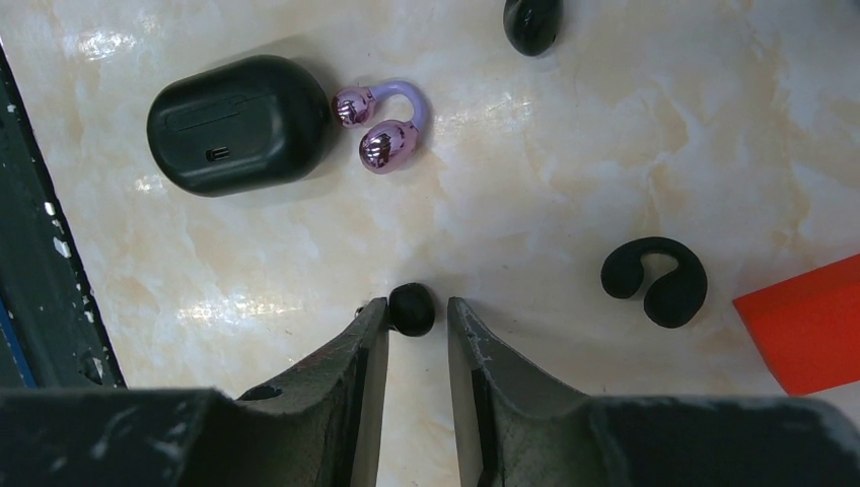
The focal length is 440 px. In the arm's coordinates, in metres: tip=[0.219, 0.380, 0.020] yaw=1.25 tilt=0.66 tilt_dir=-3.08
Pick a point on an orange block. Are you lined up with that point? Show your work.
Orange block: at (801, 314)
Spot straight below the gripper: (418, 306)
Offset right in the picture: about 0.104 m
Offset up in the picture: about 0.014 m
Picture right, in the arm's axes = (cos(yaw), sin(yaw)) = (cos(1.25), sin(1.25)) = (0.315, 0.949)
Picture up, in the arm's axes = (-sin(yaw), cos(yaw)) = (-0.949, 0.315)
Move = offset right * picture right + offset up * picture up = 0.104 * (0.315, 0.949) + 0.014 * (-0.949, 0.315) = (0.019, 0.103) m
Target = tip + move = (0.219, 0.380) + (0.019, 0.103) = (0.238, 0.483) m
Distance to move = sqrt(0.019^2 + 0.103^2) = 0.105 m
Lined up (within 0.02 m)? 0.105 >= 0.02, so no
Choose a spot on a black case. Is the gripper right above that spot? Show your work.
Black case: at (240, 119)
Spot straight below the gripper: (418, 306)
Offset right in the picture: about -0.051 m
Offset up in the picture: about 0.061 m
Picture right, in the arm's axes = (cos(yaw), sin(yaw)) = (cos(1.25), sin(1.25)) = (0.315, 0.949)
Picture up, in the arm's axes = (-sin(yaw), cos(yaw)) = (-0.949, 0.315)
Move = offset right * picture right + offset up * picture up = -0.051 * (0.315, 0.949) + 0.061 * (-0.949, 0.315) = (-0.074, -0.029) m
Target = tip + move = (0.219, 0.380) + (-0.074, -0.029) = (0.145, 0.351) m
Distance to move = sqrt((-0.074)^2 + (-0.029)^2) = 0.079 m
Lined up (within 0.02 m)? 0.079 >= 0.02, so no
